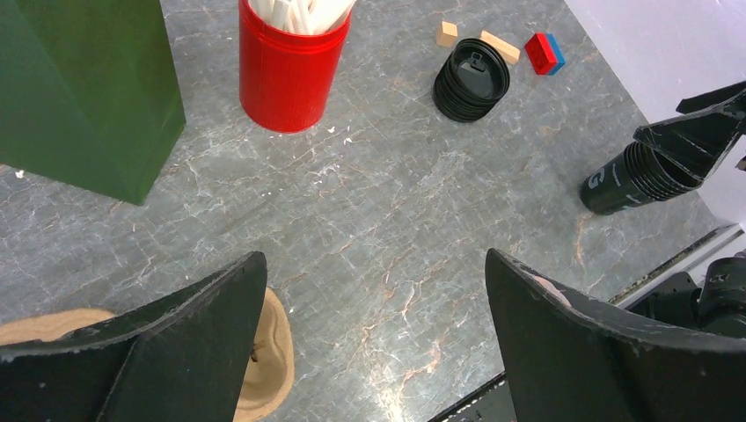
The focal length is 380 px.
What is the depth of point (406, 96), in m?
0.544
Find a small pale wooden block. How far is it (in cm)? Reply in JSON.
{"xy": [514, 54], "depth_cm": 63.4}
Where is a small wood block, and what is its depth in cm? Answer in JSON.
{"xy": [537, 47], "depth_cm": 64.9}
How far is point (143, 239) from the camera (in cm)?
37.1
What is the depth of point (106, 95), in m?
0.263
